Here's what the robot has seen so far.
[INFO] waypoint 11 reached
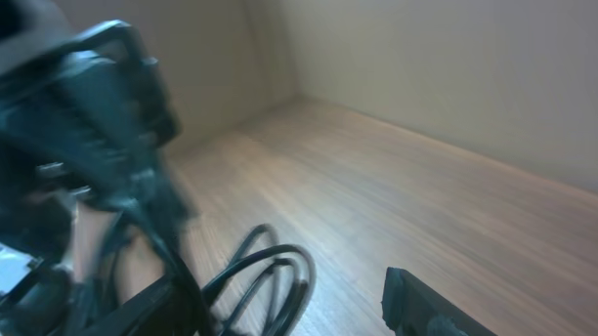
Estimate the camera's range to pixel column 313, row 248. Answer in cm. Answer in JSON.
{"answer_cm": 53.7}
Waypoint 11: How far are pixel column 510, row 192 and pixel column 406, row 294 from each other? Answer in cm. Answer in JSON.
{"answer_cm": 55.7}
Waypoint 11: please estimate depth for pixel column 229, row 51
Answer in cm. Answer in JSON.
{"answer_cm": 94.2}
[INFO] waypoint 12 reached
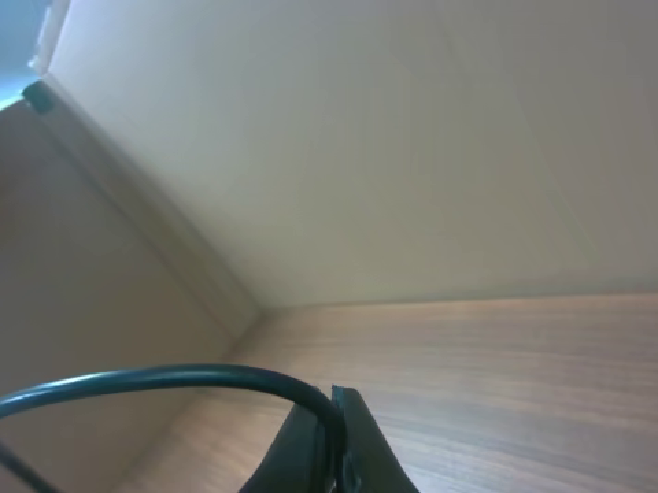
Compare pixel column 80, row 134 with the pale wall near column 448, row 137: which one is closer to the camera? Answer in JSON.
{"answer": "pale wall near column 448, row 137"}
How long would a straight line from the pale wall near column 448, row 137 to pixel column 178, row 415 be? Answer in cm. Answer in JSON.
{"answer_cm": 87.3}
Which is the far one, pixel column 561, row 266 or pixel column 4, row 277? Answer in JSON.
{"answer": "pixel column 4, row 277"}
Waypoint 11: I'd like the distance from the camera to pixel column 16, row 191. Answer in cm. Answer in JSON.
{"answer_cm": 14.4}
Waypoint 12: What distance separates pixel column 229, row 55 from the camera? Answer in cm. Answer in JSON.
{"answer_cm": 64.2}
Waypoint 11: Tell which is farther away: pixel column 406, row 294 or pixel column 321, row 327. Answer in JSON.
{"answer": "pixel column 321, row 327"}
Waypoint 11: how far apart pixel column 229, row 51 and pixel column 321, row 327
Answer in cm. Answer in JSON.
{"answer_cm": 80.4}
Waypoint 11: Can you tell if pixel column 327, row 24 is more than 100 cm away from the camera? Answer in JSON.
{"answer": false}
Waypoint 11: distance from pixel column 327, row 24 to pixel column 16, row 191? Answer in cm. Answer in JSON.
{"answer_cm": 81.9}
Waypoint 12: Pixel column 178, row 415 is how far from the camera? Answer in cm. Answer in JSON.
{"answer_cm": 102.9}
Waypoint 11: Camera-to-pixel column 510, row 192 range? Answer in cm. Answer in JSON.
{"answer_cm": 53.3}
